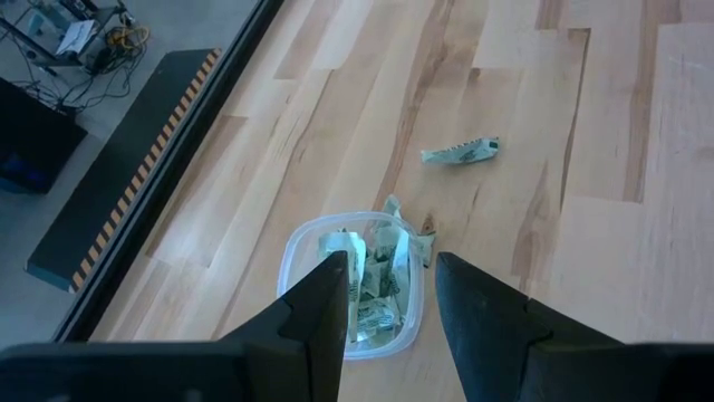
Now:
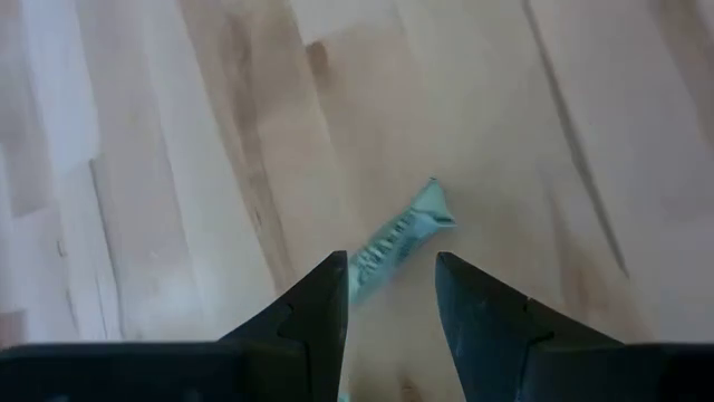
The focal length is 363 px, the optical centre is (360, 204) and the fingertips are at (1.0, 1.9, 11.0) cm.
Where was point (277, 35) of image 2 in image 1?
[461, 58]
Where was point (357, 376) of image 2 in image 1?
[409, 204]
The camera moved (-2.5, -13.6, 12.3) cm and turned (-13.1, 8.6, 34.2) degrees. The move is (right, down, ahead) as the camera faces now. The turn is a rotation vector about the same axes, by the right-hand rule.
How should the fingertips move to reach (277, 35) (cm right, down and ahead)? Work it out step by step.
Match in image 1: (461, 58)
Lens distortion: small
With the camera's turn undone = (461, 58) rotated by (13.1, -8.6, -34.2) degrees = (280, -64)
Disparity in y = -64 - 35 = -99 px
Pixels from centre = -64 - 204 = -268 px
Depth = (focal length · move down - pixels from centre · move ahead) / disparity = (363 · (-13.6) - (-268) · 12.3) / (-99) = (-4936.8 - (-3296.4)) / (-99) = -1640.4 / (-99) = 16.6 cm
Right of the camera = (x - centre x) · depth / focal length = (277 - 360) · 16.6 / 363 = -3.8 cm
Down from the camera = (y - centre y) · depth / focal length = (35 - 204) · 16.6 / 363 = -7.7 cm
From the fingertips = (right, down, depth) - fingertips = (-3.8, -7.7, 16.6) - (1.0, 1.9, 11.0) = (-4.8, -9.6, 5.6) cm
Is that point where the fingertips would close? no
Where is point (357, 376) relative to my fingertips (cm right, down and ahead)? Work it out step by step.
Match in image 1: (409, 204)
Lens distortion: small
With the camera's turn undone = (409, 204) rotated by (13.1, -8.6, -34.2) degrees = (325, 112)
Disparity in y = 112 - 376 = -264 px
Pixels from centre = 112 - 204 = -92 px
Depth = (focal length · move down - pixels from centre · move ahead) / disparity = (363 · (-13.6) - (-92) · 12.3) / (-264) = (-4936.8 - (-1131.6)) / (-264) = -3805.2 / (-264) = 14.4 cm
Right of the camera = (x - centre x) · depth / focal length = (357 - 360) · 14.4 / 363 = -0.1 cm
Down from the camera = (y - centre y) · depth / focal length = (376 - 204) · 14.4 / 363 = 6.8 cm
From the fingertips = (right, down, depth) - fingertips = (-0.1, 6.8, 14.4) - (1.0, 1.9, 11.0) = (-1.1, 4.9, 3.4) cm
Is that point where the fingertips would close? no
